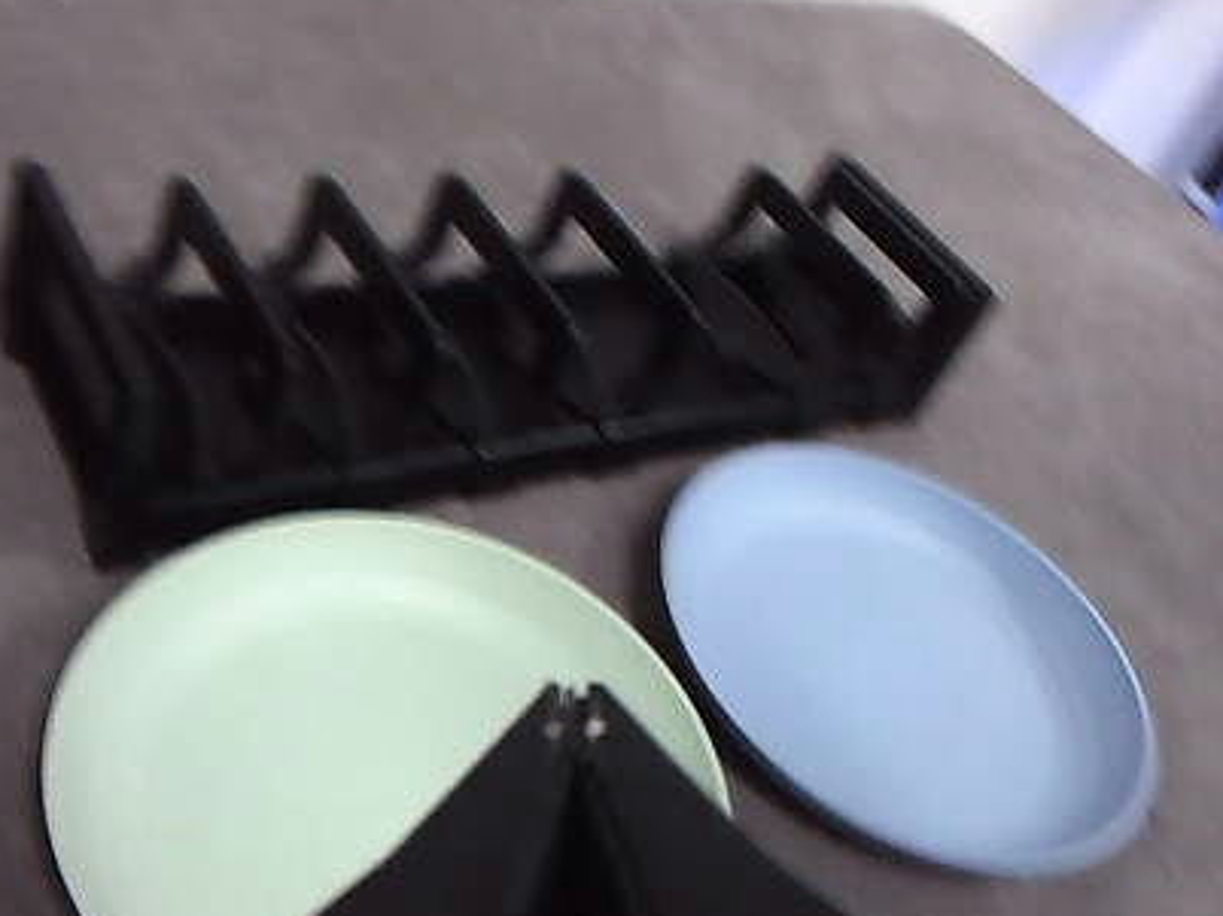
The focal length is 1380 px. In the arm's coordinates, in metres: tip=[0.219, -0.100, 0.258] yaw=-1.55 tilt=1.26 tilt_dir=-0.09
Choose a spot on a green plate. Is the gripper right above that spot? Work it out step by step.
Green plate: at (363, 759)
Going straight down, the gripper lands: below the picture
Error right in the picture ≈ 0.013 m
Error up in the picture ≈ 0.186 m
Picture right, in the arm's axes = (cos(yaw), sin(yaw)) = (cos(-1.55), sin(-1.55)) = (0.021, -1.000)
Picture up, in the arm's axes = (-sin(yaw), cos(yaw)) = (1.000, 0.021)
Move = error right × picture right + error up × picture up = 0.013 × (0.021, -1.000) + 0.186 × (1.000, 0.021) = (0.186, -0.009) m
Goal = tip + move = (0.219, -0.100) + (0.186, -0.009) = (0.405, -0.109) m
Length of the move = √(0.186² + (-0.009)²) = 0.186 m
Lined up (within 0.02 m)? 0.186 ≥ 0.02, so no
